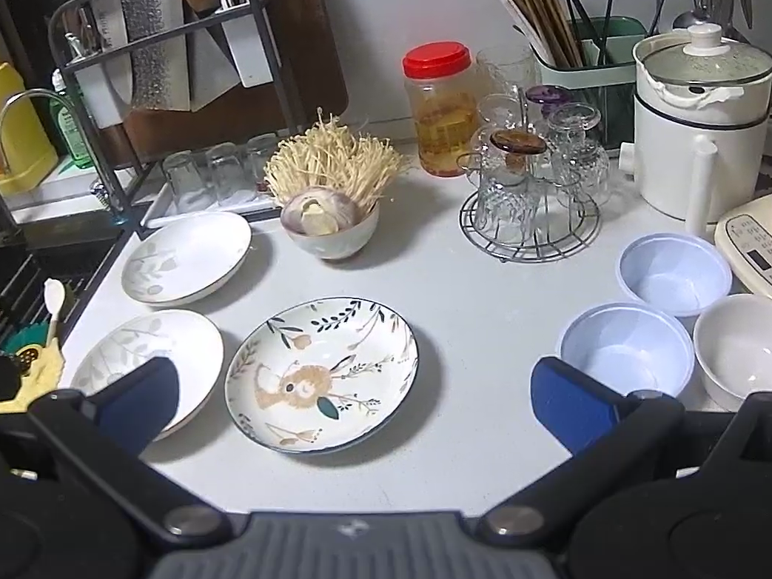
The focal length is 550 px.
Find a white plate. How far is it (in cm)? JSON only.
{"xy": [329, 369], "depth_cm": 51.3}
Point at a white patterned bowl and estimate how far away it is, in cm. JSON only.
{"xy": [189, 339], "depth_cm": 56.9}
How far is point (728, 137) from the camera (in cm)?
47.4
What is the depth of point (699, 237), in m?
0.510
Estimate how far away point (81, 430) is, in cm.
7.3
